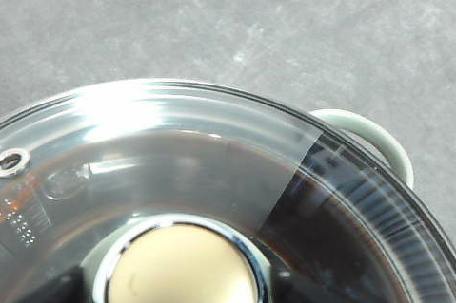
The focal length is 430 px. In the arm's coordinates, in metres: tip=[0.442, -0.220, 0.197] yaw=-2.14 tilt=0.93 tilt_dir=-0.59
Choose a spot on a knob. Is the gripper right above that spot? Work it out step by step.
Knob: at (184, 294)
Spot straight below the gripper: (176, 278)
Error right in the picture ≈ 0.002 m
Error up in the picture ≈ -0.012 m
Picture right, in the arm's axes = (cos(yaw), sin(yaw)) = (cos(-2.14), sin(-2.14)) = (-0.539, -0.842)
Picture up, in the arm's axes = (-sin(yaw), cos(yaw)) = (0.842, -0.539)
Move = error right × picture right + error up × picture up = 0.002 × (-0.539, -0.842) + (-0.012) × (0.842, -0.539) = (-0.011, 0.005) m
New position = tip + move = (0.442, -0.220) + (-0.011, 0.005) = (0.431, -0.215) m
Distance to move = √((-0.011)² + 0.005²) = 0.012 m
Lined up (within 0.02 m)? 0.012 < 0.02, so yes
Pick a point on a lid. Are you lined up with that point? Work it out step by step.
Lid: at (151, 152)
Spot straight below the gripper: (176, 278)
Error right in the picture ≈ -0.010 m
Error up in the picture ≈ 0.081 m
Picture right, in the arm's axes = (cos(yaw), sin(yaw)) = (cos(-2.14), sin(-2.14)) = (-0.539, -0.842)
Picture up, in the arm's axes = (-sin(yaw), cos(yaw)) = (0.842, -0.539)
Move = error right × picture right + error up × picture up = -0.010 × (-0.539, -0.842) + 0.081 × (0.842, -0.539) = (0.074, -0.035) m
New position = tip + move = (0.442, -0.220) + (0.074, -0.035) = (0.516, -0.255) m
Distance to move = √(0.074² + (-0.035)²) = 0.082 m
Lined up (within 0.02 m)? 0.082 ≥ 0.02, so no
